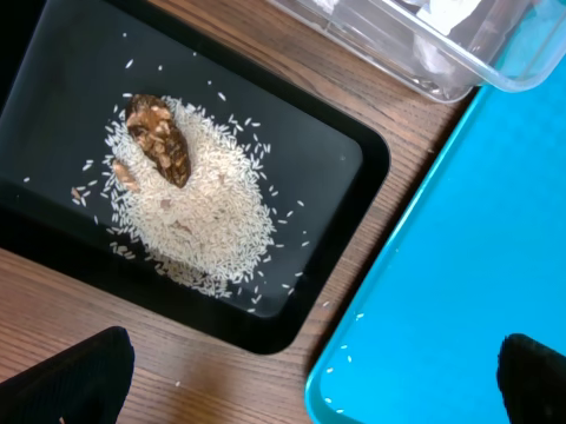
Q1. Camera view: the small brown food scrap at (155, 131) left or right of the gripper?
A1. left

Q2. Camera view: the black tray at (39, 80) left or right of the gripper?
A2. left

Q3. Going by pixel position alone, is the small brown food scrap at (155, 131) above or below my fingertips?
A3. above

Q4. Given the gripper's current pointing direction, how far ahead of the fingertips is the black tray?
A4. about 0.21 m

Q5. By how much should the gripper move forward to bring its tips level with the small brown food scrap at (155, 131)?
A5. about 0.19 m

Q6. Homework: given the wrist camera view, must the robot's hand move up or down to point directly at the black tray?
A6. up

